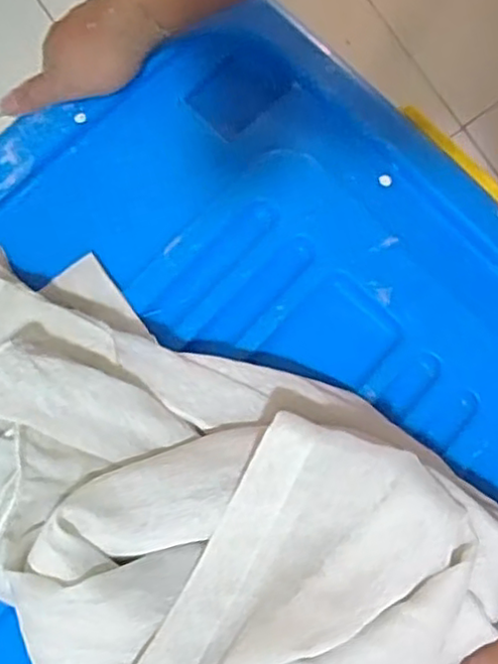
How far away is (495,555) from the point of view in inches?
15.13

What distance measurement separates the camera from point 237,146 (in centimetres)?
52.1

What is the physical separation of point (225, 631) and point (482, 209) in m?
0.36

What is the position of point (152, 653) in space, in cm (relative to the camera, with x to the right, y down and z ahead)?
(-5.4, 18.4, 37.0)

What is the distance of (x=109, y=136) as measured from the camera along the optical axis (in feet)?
1.71

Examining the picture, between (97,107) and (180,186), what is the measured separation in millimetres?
81

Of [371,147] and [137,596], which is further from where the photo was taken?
[371,147]

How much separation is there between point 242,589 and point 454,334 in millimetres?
249

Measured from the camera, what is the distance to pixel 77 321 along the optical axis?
1.442 ft

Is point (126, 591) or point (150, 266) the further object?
point (150, 266)

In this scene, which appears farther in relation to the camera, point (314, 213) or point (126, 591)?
point (314, 213)

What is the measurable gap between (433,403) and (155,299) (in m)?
0.22

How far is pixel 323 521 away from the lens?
377mm

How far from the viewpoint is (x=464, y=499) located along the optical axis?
383 mm

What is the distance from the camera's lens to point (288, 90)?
1.755ft

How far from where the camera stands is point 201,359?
0.44 m

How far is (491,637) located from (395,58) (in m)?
0.82

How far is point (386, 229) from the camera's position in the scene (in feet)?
1.67

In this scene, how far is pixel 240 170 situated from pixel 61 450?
24.7 centimetres

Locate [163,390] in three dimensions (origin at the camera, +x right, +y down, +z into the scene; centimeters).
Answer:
(-5.2, 3.9, 42.9)

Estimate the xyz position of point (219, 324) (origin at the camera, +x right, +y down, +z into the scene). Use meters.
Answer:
(-0.019, -0.003, 0.492)
